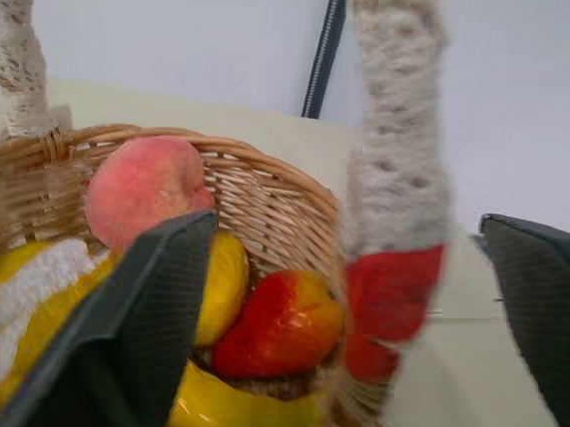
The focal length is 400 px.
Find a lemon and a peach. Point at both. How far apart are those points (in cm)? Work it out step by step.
Lemon: pixel (229, 268), depth: about 21.5 cm
Peach: pixel (149, 184), depth: about 19.6 cm
Offset across the image: about 5.8 cm
Depth offset = 21.5 - 19.6 = 1.9 cm
Total distance = sqrt(offset across the image^2 + depth offset^2) = sqrt(5.8^2 + 1.9^2) = 6.1 cm
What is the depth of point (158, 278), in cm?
6.6
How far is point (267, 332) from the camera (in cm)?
19.1
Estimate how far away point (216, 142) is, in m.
0.243
